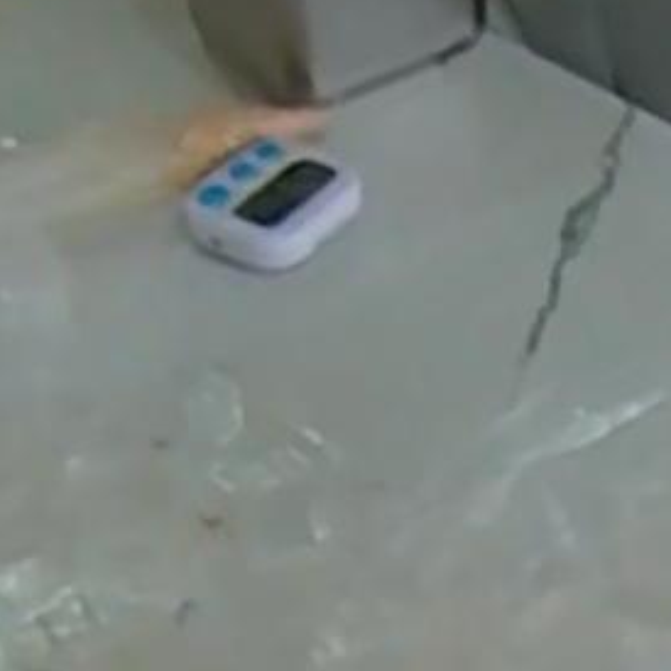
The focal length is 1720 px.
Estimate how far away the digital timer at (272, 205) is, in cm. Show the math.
Edges: (183, 205), (361, 205)
Physical size ≈ 7.7 cm
Apparent size = 361 − 183 = 178 px
Distance from the camera = focal length × physical size / apparent size = 1720 × 7.7 / 178 = 74.4 cm
